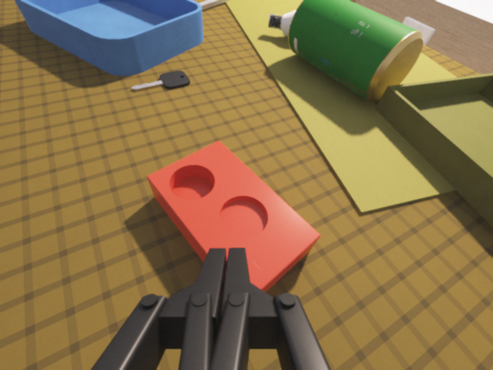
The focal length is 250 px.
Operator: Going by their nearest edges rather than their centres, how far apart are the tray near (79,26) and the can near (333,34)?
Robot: Approx. 4 in.
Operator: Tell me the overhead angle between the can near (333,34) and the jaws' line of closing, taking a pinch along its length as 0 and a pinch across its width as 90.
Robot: Approx. 55°.
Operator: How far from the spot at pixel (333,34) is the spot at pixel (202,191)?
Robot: Approx. 8 in.
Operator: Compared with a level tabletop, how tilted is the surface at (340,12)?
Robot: Approx. 31°.
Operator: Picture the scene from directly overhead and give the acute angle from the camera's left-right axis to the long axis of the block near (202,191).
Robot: Approx. 49°.
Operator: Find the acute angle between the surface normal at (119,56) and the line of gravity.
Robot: Approx. 90°.
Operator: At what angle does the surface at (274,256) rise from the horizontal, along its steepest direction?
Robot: Approx. 0°.
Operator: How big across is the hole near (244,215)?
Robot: Approx. 1 in.
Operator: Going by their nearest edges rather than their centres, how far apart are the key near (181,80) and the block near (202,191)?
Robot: Approx. 4 in.
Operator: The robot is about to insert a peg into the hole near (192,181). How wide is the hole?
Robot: Approx. 1 in.
